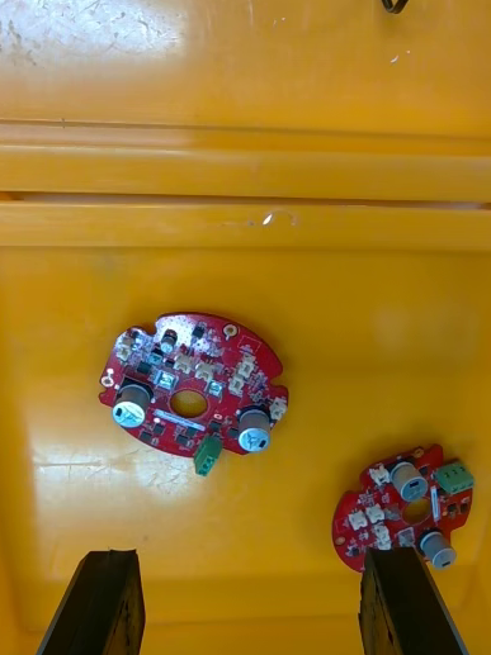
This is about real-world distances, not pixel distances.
How far does the point at 291,257 sit from the point at 371,27?
around 4.0 in
i need the depth for the point at 291,257
around 9.3 in
The point at 371,27 and the point at 13,468: which is further from the camera?
the point at 13,468
What depth does the camera see the point at 275,473 at?
around 11.3 in
Find the depth of the point at 453,368.
around 10.5 in
